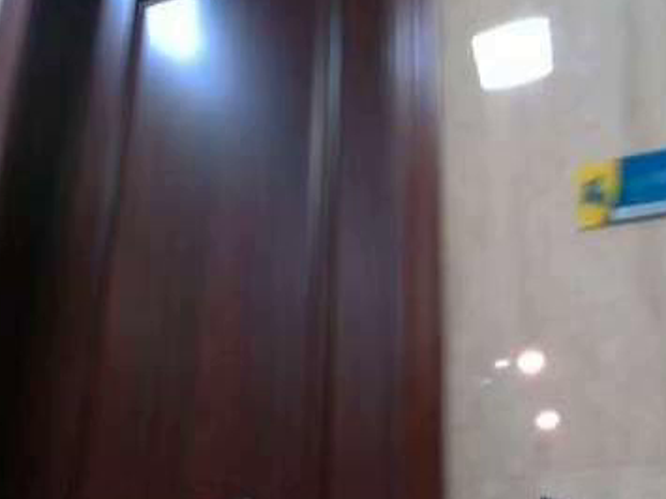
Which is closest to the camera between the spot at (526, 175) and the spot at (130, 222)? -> The spot at (526, 175) is nearer.
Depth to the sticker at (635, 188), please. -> Estimated at 61.5cm.
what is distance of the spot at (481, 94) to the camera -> Roughly 71.9cm.
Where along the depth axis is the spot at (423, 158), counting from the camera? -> I'd estimate 70.2cm.
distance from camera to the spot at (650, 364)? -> Its depth is about 55.2cm.
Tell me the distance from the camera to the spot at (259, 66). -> About 94.7cm from the camera.
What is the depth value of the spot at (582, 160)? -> The spot at (582, 160) sits about 64.6cm away.
